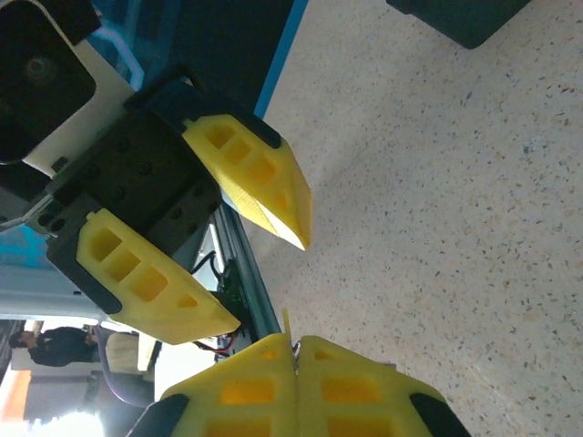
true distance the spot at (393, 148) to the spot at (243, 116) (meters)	0.196
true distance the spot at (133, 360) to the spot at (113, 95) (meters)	3.292
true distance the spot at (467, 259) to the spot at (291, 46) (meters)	0.468
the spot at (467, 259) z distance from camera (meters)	0.222
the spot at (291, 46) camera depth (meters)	0.562
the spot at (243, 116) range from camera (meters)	0.140
